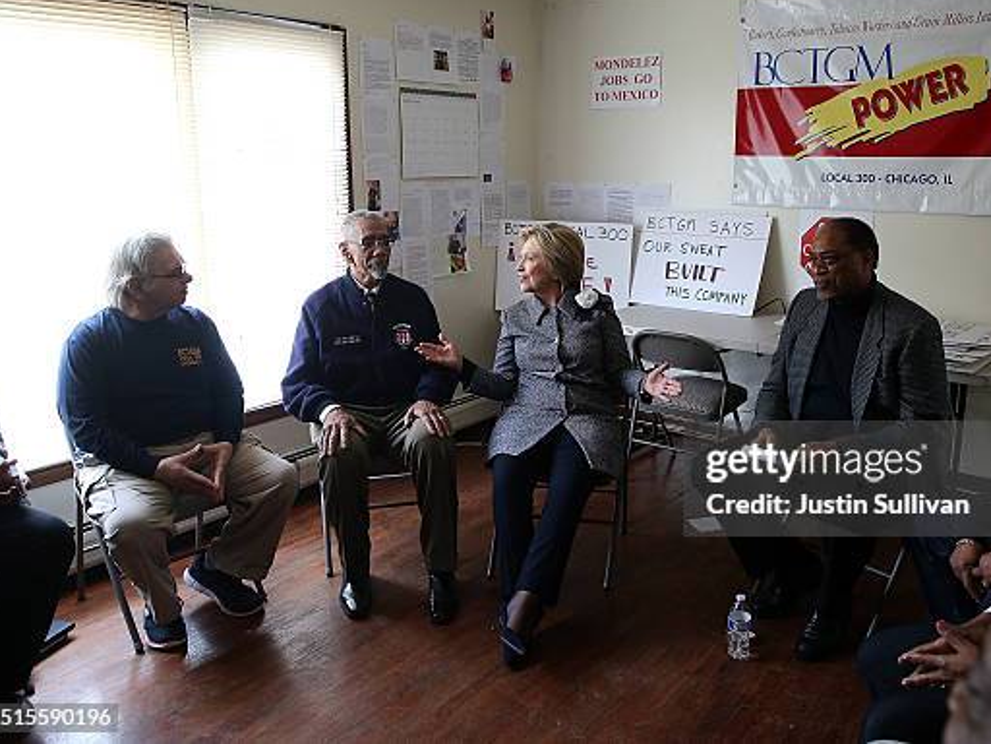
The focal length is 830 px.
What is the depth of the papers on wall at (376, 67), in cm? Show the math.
Edges: (376, 38), (376, 90)
True size ≈ 23.7 cm
Size in the image = 90 − 38 = 52 px
Distance = focal length × true size ÷ size in the image = 830 × 23.7 ÷ 52 = 378.3 cm
